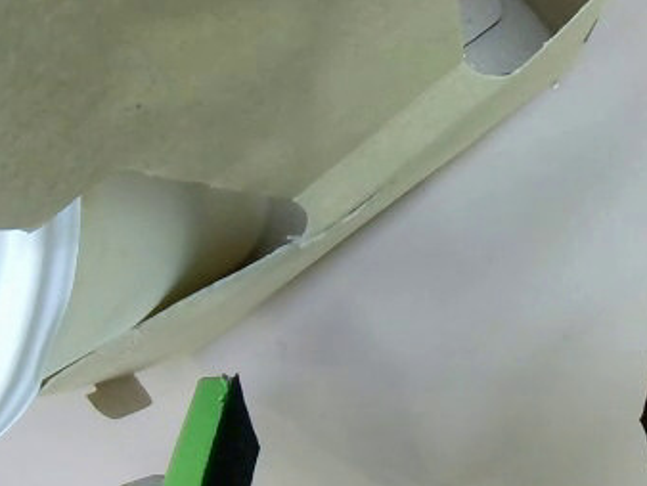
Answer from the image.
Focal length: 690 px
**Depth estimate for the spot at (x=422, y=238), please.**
0.237 m

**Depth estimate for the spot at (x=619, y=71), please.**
0.220 m

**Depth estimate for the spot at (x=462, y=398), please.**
0.233 m

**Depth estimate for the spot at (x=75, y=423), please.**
0.273 m

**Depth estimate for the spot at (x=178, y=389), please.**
0.261 m

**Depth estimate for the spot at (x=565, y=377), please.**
0.224 m

